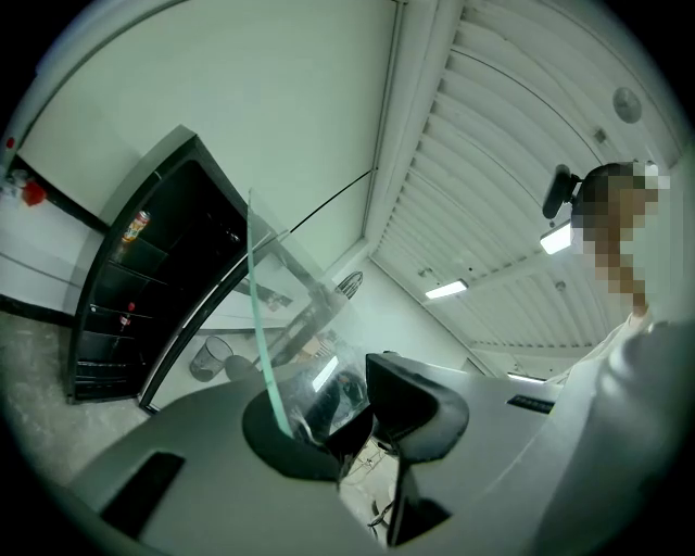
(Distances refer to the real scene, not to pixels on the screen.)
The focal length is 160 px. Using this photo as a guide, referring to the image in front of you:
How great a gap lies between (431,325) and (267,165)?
4.18 metres

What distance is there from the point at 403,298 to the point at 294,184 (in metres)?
3.42

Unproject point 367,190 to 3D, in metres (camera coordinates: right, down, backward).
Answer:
(0.249, -1.167, -2.082)

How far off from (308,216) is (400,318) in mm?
3043

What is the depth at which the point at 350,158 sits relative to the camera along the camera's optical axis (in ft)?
4.42

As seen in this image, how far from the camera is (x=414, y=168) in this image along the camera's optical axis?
5.671ft

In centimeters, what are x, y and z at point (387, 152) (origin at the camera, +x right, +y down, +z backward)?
(41.0, -134.1, -151.0)

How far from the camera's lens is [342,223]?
222.4 cm

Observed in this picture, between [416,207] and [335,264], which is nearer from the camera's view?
[416,207]

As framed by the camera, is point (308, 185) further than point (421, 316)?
No

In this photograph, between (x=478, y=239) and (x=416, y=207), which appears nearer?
(x=478, y=239)

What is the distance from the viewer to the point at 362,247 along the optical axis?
3253mm

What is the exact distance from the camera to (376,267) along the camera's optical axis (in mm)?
4019

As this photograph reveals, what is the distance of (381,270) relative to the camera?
4.00 m

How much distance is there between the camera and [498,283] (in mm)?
1695

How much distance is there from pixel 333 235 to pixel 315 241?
0.38m

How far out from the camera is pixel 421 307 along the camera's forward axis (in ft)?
12.36

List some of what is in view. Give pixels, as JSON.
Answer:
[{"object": "bin", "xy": [212, 356]}, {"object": "shelf", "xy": [163, 261]}, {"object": "can", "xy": [135, 227]}]
